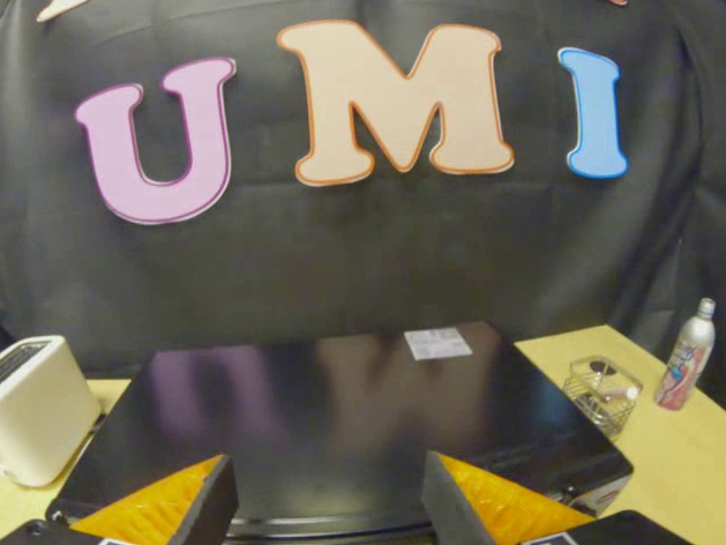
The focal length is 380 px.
1. Checking: how far is the white pop-up toaster from my camera right now in inches?
11.1
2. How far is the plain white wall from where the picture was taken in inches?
no plain white wall visible
